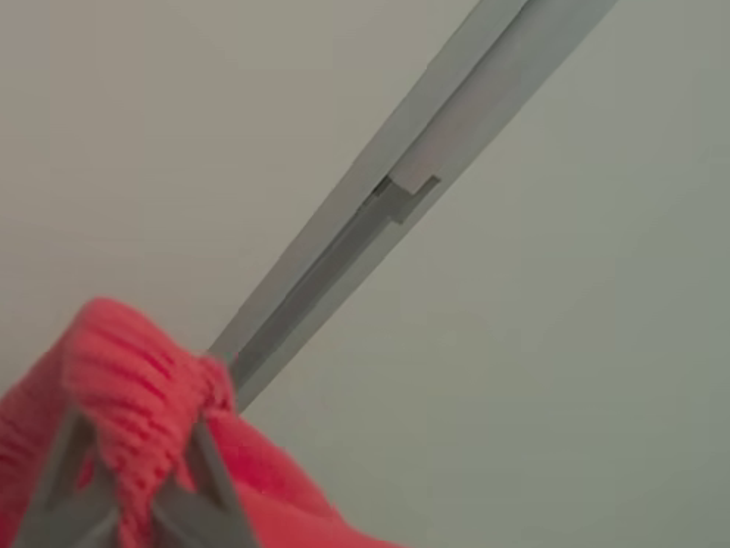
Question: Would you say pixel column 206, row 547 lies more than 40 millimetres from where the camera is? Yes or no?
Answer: Yes.

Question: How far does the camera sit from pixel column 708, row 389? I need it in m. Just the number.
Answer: 0.723

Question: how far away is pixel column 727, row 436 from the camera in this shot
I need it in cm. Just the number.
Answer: 79.9

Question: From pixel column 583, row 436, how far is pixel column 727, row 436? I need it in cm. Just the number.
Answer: 17.6

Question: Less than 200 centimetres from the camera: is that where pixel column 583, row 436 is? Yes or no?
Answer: Yes.

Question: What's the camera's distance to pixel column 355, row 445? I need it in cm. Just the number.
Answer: 59.4

